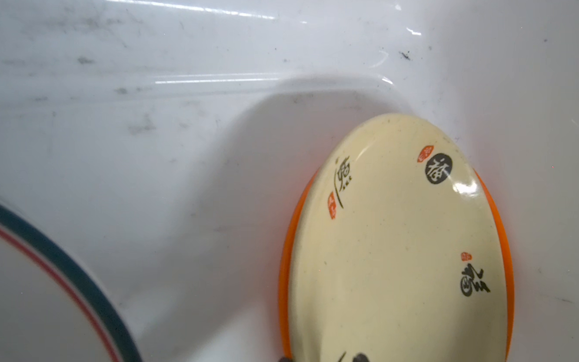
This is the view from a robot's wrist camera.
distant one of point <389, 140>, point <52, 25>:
Point <389, 140>.
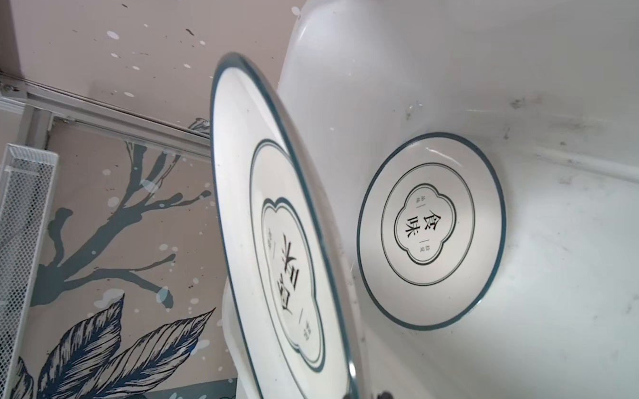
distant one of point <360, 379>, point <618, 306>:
Point <618, 306>.
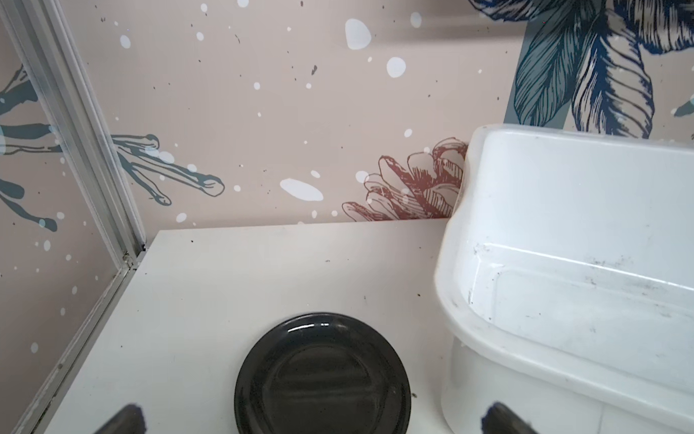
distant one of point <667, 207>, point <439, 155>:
Point <439, 155>.
